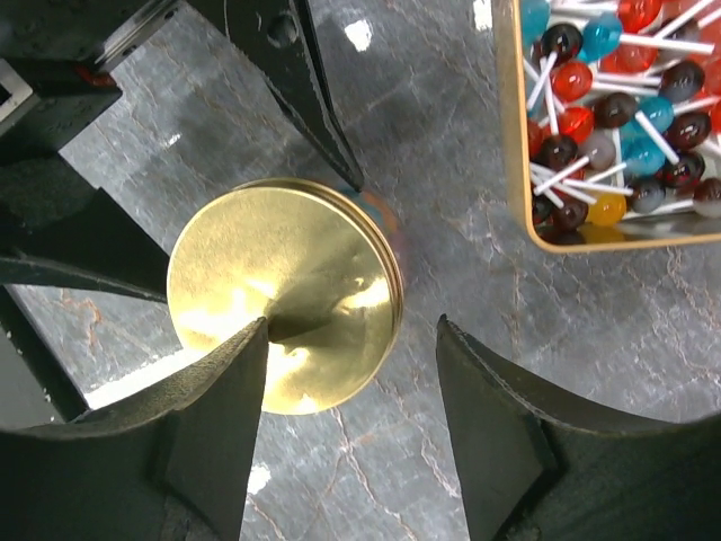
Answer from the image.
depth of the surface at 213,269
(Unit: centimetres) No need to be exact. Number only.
15

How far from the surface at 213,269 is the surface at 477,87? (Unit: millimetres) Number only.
130

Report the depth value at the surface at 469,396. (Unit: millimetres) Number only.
108

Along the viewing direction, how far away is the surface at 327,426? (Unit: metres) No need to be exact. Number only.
0.24

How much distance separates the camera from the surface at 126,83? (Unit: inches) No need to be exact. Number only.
8

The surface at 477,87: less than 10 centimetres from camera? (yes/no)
no

